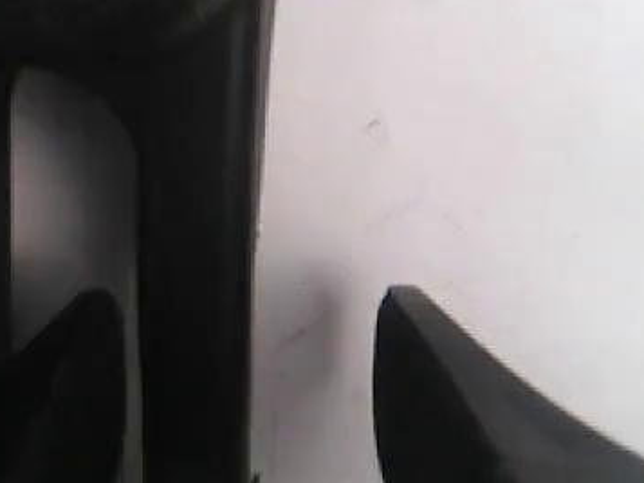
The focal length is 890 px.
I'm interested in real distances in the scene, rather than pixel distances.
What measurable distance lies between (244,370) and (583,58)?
67 millimetres

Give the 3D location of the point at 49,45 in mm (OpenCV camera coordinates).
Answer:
(-24, -17, 76)

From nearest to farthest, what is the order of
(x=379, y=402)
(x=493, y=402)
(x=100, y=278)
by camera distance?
(x=493, y=402), (x=379, y=402), (x=100, y=278)

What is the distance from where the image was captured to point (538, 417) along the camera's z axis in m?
0.09

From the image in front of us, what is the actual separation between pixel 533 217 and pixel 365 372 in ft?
0.12

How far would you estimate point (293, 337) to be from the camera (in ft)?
0.47

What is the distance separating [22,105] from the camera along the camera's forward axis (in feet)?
0.43

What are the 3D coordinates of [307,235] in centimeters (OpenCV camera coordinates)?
(-0.2, -0.1, 13.7)

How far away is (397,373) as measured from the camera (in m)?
0.11

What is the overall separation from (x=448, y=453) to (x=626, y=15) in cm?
7.1

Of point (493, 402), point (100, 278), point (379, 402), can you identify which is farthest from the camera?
point (100, 278)

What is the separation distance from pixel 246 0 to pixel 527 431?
46 millimetres

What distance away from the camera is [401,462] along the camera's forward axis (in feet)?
0.36

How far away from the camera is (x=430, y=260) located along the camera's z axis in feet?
0.45

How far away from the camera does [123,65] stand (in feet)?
0.26

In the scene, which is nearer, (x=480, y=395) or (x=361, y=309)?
(x=480, y=395)

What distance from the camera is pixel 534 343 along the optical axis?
0.14 meters

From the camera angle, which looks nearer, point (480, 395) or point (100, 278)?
point (480, 395)

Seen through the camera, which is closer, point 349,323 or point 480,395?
point 480,395

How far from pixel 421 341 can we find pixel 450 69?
0.05 meters

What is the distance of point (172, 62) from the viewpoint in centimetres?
7.9

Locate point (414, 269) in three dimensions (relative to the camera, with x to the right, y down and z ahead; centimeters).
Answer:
(1.4, 0.4, 13.9)

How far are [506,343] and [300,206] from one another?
0.125ft
